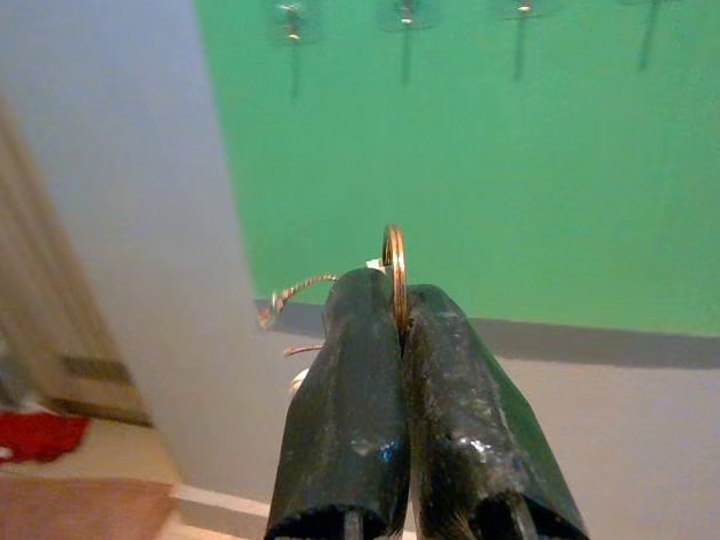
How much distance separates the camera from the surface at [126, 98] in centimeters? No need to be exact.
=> 49 centimetres
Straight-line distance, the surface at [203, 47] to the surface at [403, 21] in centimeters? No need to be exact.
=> 19 centimetres
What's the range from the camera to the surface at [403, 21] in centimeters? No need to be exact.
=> 38 centimetres
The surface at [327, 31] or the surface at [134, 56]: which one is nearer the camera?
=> the surface at [327, 31]
